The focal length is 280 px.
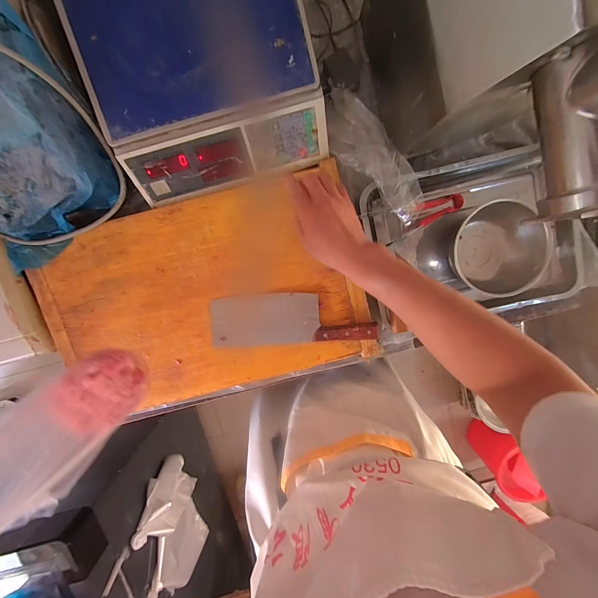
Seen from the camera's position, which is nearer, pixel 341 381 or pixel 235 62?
pixel 235 62

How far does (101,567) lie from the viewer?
2.153 ft

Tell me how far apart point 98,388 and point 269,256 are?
315mm

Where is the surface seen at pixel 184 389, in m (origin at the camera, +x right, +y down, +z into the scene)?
(-0.221, 0.175, 0.535)

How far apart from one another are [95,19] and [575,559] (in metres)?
0.72

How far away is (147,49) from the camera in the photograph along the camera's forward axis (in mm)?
385

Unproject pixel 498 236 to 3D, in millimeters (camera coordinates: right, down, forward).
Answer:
(395, -124, 548)

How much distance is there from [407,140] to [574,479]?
44.6cm

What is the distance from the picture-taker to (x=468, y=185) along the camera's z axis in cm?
53.8

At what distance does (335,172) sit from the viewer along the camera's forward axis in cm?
48.5

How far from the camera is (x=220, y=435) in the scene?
1.48 metres

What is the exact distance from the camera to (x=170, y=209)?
0.49 metres

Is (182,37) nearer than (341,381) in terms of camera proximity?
Yes

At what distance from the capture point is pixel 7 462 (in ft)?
0.82

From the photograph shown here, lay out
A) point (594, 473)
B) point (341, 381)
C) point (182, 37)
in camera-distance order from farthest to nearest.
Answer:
point (341, 381), point (182, 37), point (594, 473)

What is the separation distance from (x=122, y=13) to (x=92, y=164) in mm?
204

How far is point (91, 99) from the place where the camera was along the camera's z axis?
0.40m

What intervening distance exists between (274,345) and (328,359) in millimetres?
107

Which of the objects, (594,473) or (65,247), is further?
(65,247)

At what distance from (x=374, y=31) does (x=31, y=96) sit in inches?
19.32

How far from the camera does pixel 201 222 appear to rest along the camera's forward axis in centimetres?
49.1

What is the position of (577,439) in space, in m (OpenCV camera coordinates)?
(0.205, 0.104, 0.204)

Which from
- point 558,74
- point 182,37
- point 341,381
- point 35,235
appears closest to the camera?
point 558,74
